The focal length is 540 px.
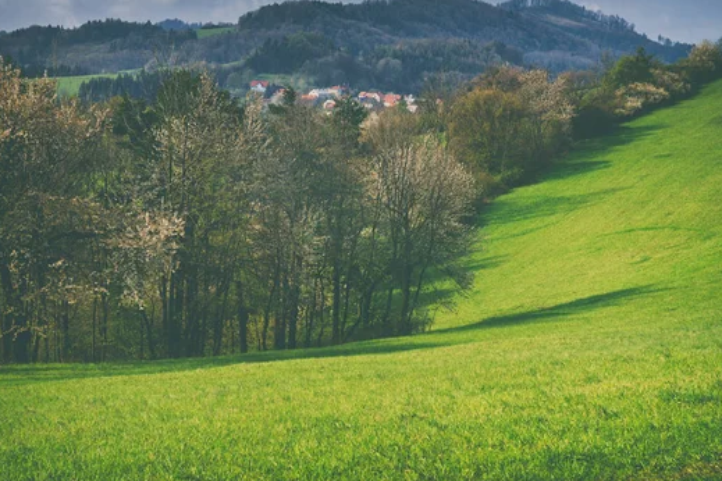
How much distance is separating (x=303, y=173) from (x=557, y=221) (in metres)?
39.8

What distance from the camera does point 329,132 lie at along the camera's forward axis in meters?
55.0

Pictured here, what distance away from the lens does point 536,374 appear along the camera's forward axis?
51.6 ft

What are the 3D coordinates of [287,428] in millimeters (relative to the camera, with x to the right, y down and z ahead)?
(-1613, 4120, 11712)

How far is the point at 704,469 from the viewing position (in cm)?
799

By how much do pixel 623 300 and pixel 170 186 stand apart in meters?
33.5

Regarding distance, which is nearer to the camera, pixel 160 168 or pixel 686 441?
pixel 686 441

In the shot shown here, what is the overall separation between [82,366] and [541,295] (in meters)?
37.5

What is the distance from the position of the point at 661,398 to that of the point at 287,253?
32.6 meters

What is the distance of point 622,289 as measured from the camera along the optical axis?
43.1 metres

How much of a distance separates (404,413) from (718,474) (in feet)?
20.4

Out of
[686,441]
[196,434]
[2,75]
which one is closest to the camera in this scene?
[686,441]

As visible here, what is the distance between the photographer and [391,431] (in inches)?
425

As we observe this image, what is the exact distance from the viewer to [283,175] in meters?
42.1

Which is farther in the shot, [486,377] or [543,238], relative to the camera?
[543,238]

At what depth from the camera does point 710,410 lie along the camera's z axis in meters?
10.2

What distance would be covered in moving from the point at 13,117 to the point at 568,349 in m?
31.3

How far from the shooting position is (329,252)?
45388 mm

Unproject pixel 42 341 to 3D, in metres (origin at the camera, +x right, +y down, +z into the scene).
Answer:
(-28.94, 9.16, 48.73)

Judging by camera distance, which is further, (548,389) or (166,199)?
(166,199)

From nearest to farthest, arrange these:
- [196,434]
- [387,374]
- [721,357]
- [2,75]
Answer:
[196,434]
[721,357]
[387,374]
[2,75]

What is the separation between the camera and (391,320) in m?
48.0

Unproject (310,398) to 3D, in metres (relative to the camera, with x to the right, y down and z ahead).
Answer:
(-1.45, 4.55, 15.43)
